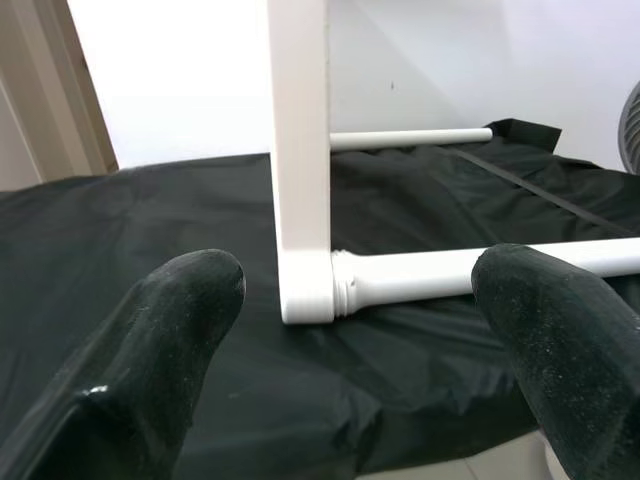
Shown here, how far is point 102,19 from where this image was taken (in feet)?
2.04

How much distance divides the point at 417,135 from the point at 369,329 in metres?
0.54

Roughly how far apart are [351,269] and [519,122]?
2.084 feet

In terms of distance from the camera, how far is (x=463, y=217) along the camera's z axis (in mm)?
447

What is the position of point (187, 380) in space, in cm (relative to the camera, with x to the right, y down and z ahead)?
(-2.4, 2.6, 7.3)

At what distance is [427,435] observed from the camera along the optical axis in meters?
0.22

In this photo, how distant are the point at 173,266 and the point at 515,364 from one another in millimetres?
74

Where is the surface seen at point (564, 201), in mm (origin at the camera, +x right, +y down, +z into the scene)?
(281, -43, 476)

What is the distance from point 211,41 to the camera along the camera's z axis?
0.67 meters

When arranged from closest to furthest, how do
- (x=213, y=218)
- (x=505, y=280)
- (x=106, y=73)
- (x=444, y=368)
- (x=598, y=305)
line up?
(x=598, y=305) < (x=505, y=280) < (x=444, y=368) < (x=213, y=218) < (x=106, y=73)

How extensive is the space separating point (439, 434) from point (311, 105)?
201 millimetres

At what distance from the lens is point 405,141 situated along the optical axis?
2.438 feet

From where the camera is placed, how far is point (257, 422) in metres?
0.23

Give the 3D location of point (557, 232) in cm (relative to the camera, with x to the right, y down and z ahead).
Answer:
(23.3, -0.6, 40.8)

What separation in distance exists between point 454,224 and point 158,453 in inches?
15.95

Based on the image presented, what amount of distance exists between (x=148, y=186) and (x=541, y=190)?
1.804 feet

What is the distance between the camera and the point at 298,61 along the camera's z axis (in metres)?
0.23

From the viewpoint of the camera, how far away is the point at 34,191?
639 mm

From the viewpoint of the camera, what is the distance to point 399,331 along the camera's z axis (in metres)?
0.28

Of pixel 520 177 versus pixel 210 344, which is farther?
pixel 520 177

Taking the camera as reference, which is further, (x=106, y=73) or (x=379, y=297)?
(x=106, y=73)

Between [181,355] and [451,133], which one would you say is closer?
[181,355]

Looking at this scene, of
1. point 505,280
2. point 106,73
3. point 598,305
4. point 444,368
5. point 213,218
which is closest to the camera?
point 598,305
